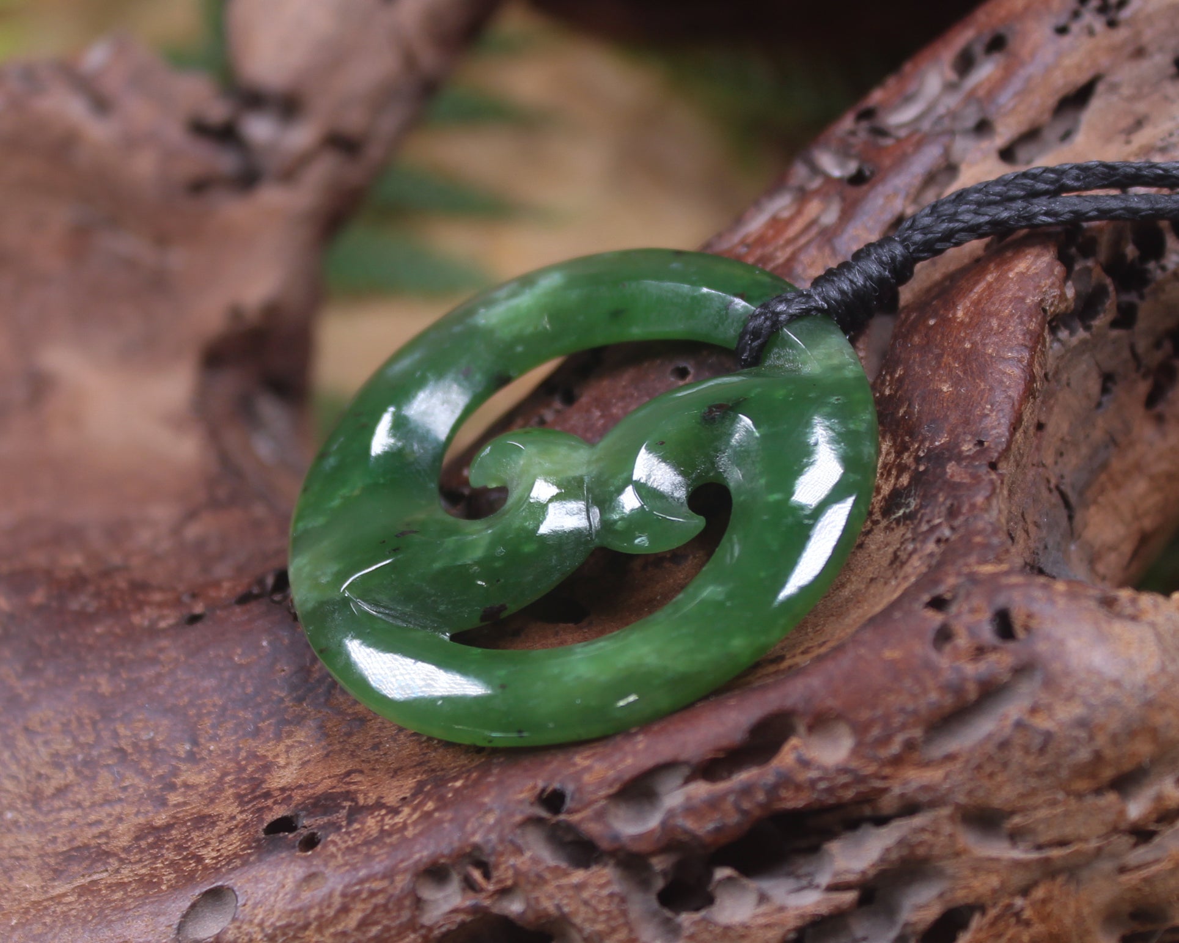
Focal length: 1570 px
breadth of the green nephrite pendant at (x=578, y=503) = 0.04 meters
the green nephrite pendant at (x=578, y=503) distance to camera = 0.11 meters
